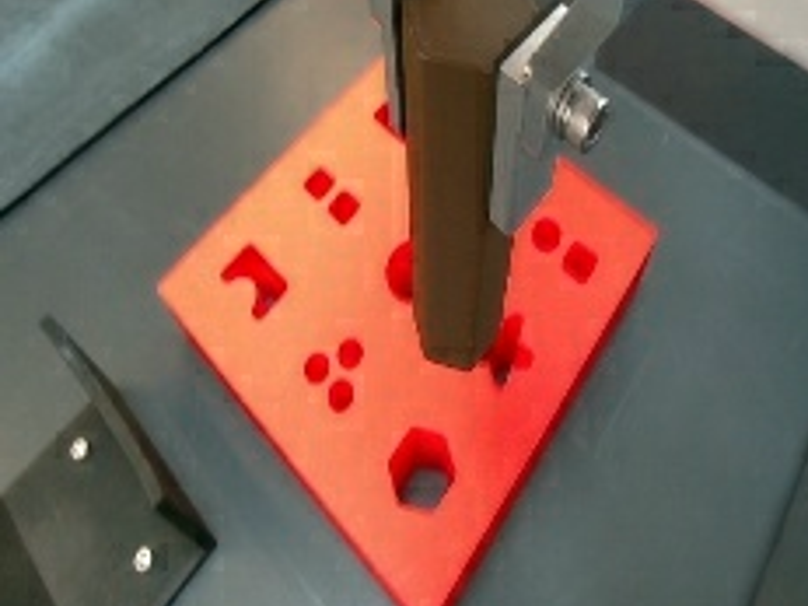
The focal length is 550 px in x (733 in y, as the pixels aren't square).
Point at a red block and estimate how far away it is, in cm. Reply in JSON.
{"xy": [299, 295], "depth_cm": 33.6}
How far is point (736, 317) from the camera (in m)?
0.379
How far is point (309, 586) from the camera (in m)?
0.312
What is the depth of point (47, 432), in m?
0.354
